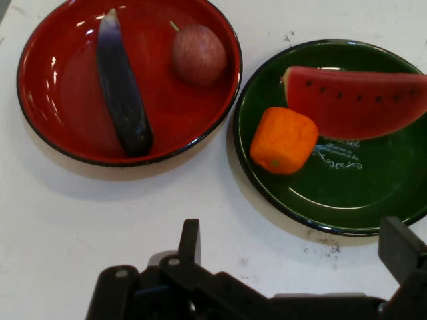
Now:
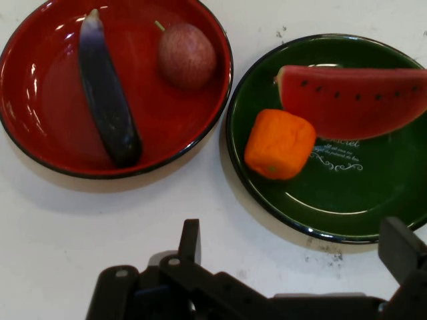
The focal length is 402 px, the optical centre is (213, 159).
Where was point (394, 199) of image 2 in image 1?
[391, 197]
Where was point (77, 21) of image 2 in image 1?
[96, 18]
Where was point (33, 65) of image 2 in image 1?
[53, 58]
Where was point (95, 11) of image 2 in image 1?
[113, 10]
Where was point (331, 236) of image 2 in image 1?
[329, 228]
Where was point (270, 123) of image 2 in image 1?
[275, 119]
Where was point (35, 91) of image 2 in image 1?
[54, 83]
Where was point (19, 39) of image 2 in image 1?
[42, 33]
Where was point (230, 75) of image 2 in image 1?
[239, 74]
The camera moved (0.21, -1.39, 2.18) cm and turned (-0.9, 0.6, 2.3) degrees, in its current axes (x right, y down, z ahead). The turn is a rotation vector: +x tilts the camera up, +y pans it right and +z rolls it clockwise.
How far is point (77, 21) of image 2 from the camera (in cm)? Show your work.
In image 1: (96, 18)
Lens distortion: small
With the camera's turn undone = (96, 18) rotated by (0.9, -0.6, -2.3) degrees = (85, 15)
Disparity in x = 85 - 77 = 8 px, too small to triangulate
Depth by eye ≈ 47.2 cm
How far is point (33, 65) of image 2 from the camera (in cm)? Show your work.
In image 1: (53, 58)
Lens distortion: small
With the camera's turn undone = (53, 58) rotated by (0.9, -0.6, -2.3) degrees = (43, 57)
Disparity in x = 43 - 33 = 10 px
Pixels from centre = 43 - 213 = -170 px
Depth = (focal length · move right - pixels from centre · move ahead) / disparity = (402 · 0.21 - (-170) · 2.18) / 10 = (84.42 - (-370.6)) / 10 = 455.02 / 10 = 45.5 cm
